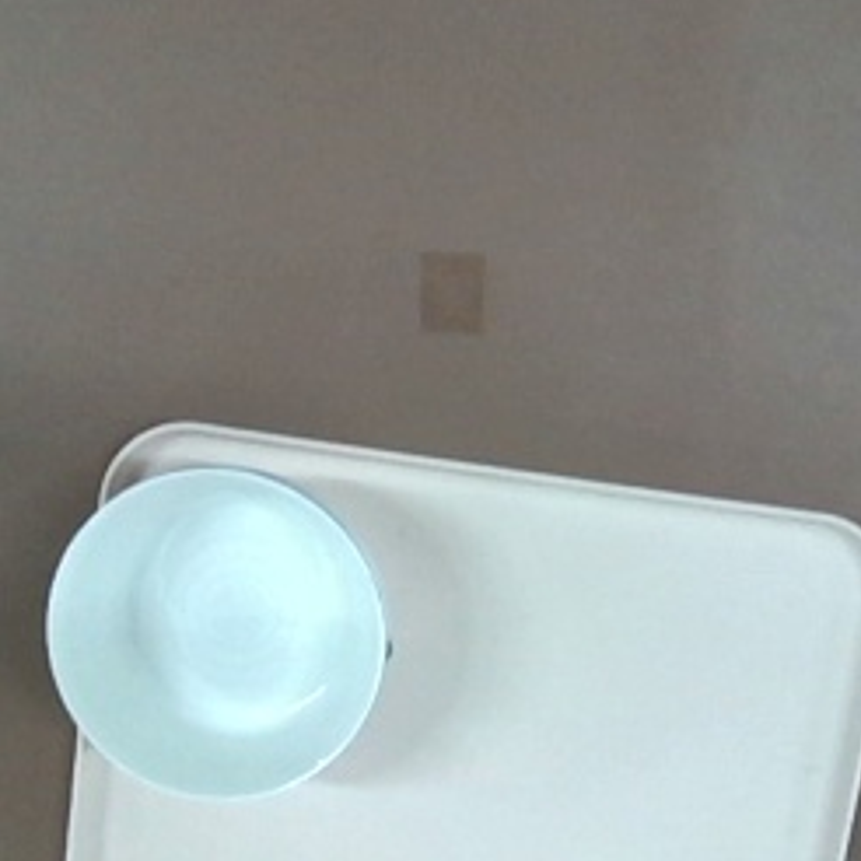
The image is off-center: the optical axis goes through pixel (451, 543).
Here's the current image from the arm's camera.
Report x, y, z in meters for the pale bluish-white cup, relative to the camera, with axes x right, y down, z forward.
Answer: -0.088, 0.036, 0.520
